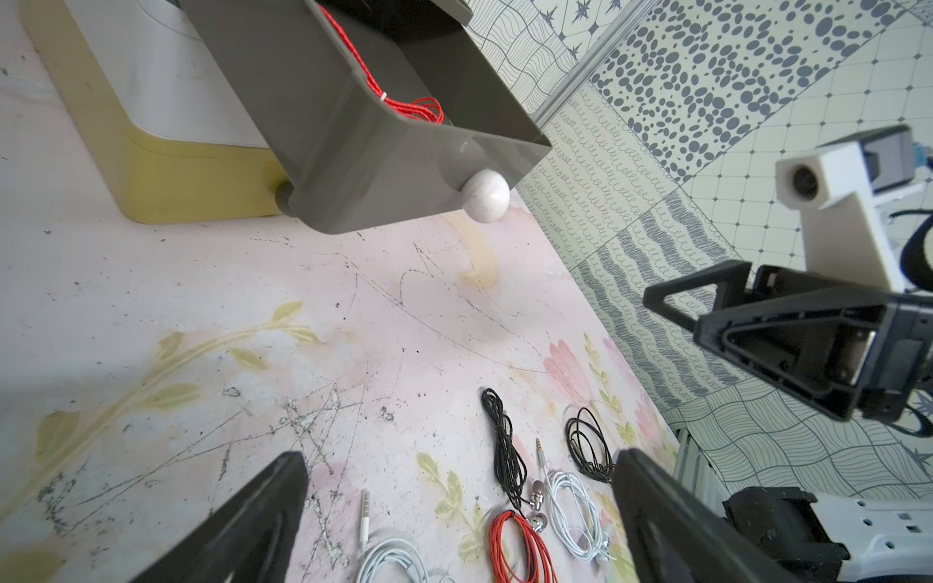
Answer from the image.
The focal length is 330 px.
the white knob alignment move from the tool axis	right 1.3 centimeters; up 4.9 centimeters
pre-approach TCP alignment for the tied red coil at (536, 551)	right 6.5 centimeters; down 22.9 centimeters
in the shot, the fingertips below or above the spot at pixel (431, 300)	below
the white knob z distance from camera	18.1 centimeters
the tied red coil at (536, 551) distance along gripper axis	9.0 centimeters
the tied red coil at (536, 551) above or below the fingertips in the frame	below
